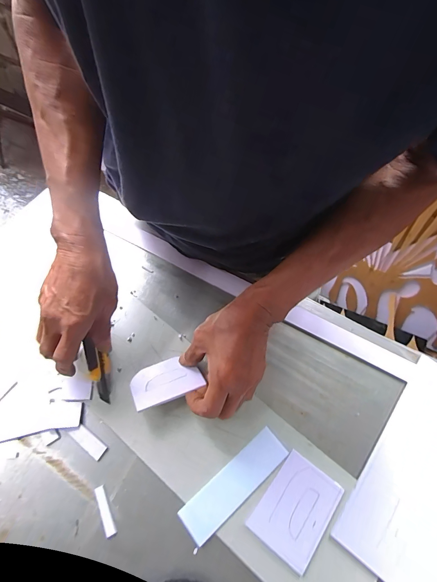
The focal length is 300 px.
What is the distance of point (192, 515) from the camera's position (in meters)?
0.327

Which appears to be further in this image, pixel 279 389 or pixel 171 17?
pixel 279 389

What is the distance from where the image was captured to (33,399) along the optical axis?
1.230 ft

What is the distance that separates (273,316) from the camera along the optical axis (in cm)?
33.9

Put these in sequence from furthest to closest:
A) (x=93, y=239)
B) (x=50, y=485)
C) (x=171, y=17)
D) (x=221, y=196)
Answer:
(x=50, y=485) → (x=93, y=239) → (x=221, y=196) → (x=171, y=17)

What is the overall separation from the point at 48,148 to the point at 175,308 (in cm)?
23.9

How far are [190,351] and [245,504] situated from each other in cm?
17.5

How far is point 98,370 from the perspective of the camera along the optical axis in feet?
1.200

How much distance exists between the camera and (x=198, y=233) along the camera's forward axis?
0.326 m

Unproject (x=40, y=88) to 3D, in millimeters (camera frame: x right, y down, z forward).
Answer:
(-167, -191, 287)

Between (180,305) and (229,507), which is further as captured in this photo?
(180,305)

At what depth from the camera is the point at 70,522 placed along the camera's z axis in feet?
1.070

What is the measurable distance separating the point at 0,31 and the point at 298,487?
1.990 meters

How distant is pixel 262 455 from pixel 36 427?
0.269 metres

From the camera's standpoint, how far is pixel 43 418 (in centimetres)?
36.5

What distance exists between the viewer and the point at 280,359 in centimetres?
39.8

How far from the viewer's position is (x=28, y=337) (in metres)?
0.411

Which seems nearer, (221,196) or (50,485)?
(221,196)

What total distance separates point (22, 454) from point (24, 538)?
0.266ft

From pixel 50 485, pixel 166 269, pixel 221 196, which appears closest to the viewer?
pixel 221 196

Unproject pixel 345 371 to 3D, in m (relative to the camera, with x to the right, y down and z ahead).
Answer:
(0.166, 0.105, 0.397)

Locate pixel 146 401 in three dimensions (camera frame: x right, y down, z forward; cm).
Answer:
(-8.3, 12.7, 34.8)
